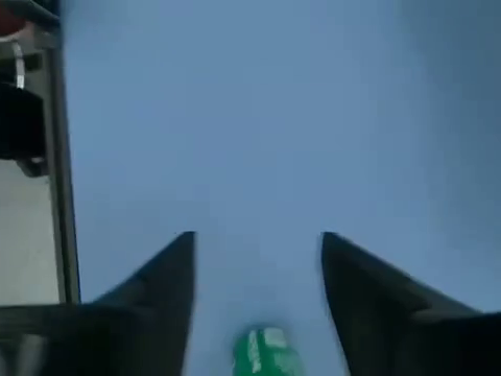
The arm's lateral step to align the jaws with the green can is 1.7 cm right.
Depth-wise, along the approach, the green can lies in front of the fingers by 10.4 cm.
For the arm to point straight at the green can, its up/down shift in the gripper's own frame is 15.5 cm down.
